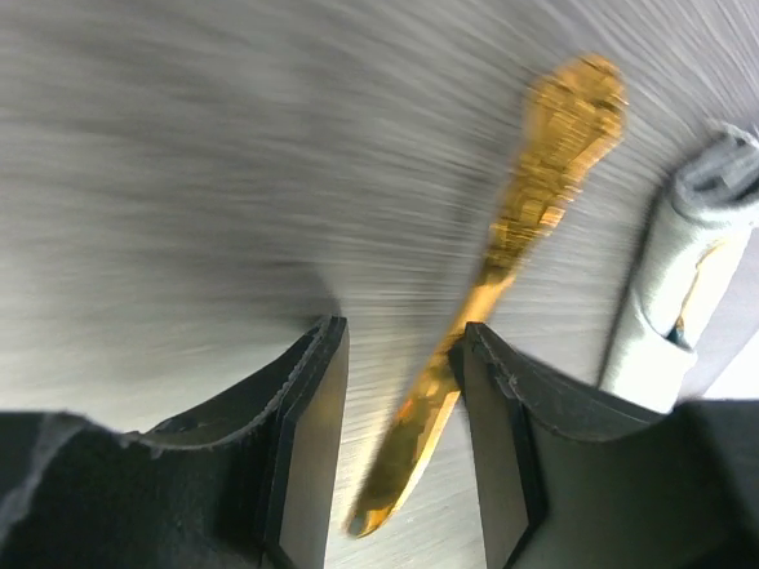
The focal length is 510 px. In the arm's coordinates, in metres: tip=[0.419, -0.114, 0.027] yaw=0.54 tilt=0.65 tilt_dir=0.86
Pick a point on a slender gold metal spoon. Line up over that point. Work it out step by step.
Slender gold metal spoon: pixel (575, 112)
Going straight down, the gripper lands at: (376, 300)
Error right in the picture ≈ 0.060 m
Error up in the picture ≈ 0.051 m
Picture right, in the arm's axes = (cos(yaw), sin(yaw)) = (cos(0.54), sin(0.54)) = (0.858, 0.514)
Picture up, in the arm's axes = (-sin(yaw), cos(yaw)) = (-0.514, 0.858)
Move = error right × picture right + error up × picture up = 0.060 × (0.858, 0.514) + 0.051 × (-0.514, 0.858) = (0.025, 0.075) m
Goal = tip + move = (0.419, -0.114) + (0.025, 0.075) = (0.444, -0.039) m
Length of the move = √(0.025² + 0.075²) = 0.079 m
Already lined up (within 0.02 m)? 0.079 ≥ 0.02, so no
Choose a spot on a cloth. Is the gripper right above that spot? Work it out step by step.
Cloth: pixel (729, 191)
Going straight down, the gripper lands at: (376, 300)
Error right in the picture ≈ 0.178 m
Error up in the picture ≈ -0.011 m (measured in the arm's xy plane; from this camera angle, the point appears above the landing spot)
Picture right, in the arm's axes = (cos(yaw), sin(yaw)) = (cos(0.54), sin(0.54)) = (0.858, 0.514)
Picture up, in the arm's axes = (-sin(yaw), cos(yaw)) = (-0.514, 0.858)
Move = error right × picture right + error up × picture up = 0.178 × (0.858, 0.514) + (-0.011) × (-0.514, 0.858) = (0.158, 0.082) m
Goal = tip + move = (0.419, -0.114) + (0.158, 0.082) = (0.577, -0.032) m
Length of the move = √(0.158² + 0.082²) = 0.178 m
Lined up (within 0.02 m)? 0.178 ≥ 0.02, so no
